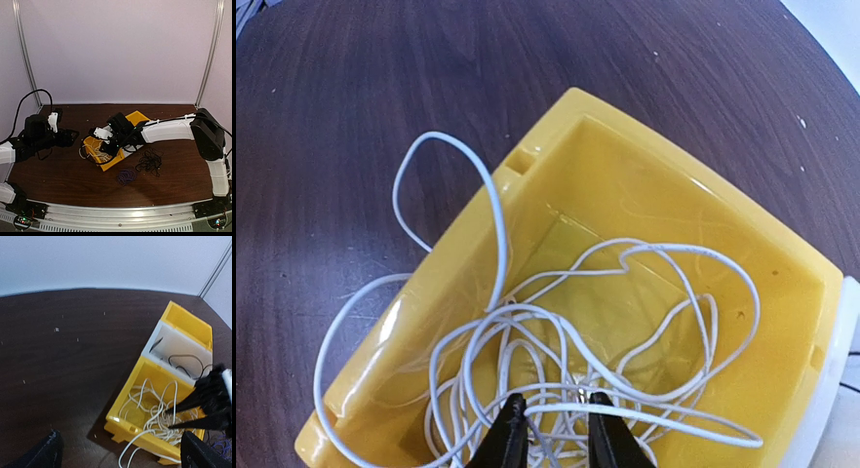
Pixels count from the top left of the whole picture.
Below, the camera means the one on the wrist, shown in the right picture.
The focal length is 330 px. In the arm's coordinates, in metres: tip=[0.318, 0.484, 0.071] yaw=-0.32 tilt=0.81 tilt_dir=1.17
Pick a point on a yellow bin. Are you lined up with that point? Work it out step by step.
Yellow bin: pixel (647, 174)
Spot straight below the gripper: (549, 395)
Error right in the picture: about 0.027 m
Error up in the picture: about 0.070 m
Picture right, in the arm's axes = (cos(yaw), sin(yaw)) = (cos(-0.32), sin(-0.32)) = (0.949, -0.315)
Picture up, in the arm's axes = (-sin(yaw), cos(yaw)) = (0.315, 0.949)
Move = error right * picture right + error up * picture up = 0.027 * (0.949, -0.315) + 0.070 * (0.315, 0.949) = (0.048, 0.058) m
New position = tip + move = (0.318, 0.484) + (0.048, 0.058) = (0.366, 0.542) m
Distance to move = sqrt(0.048^2 + 0.058^2) = 0.075 m
Lined up (within 0.02 m)? 0.075 >= 0.02, so no
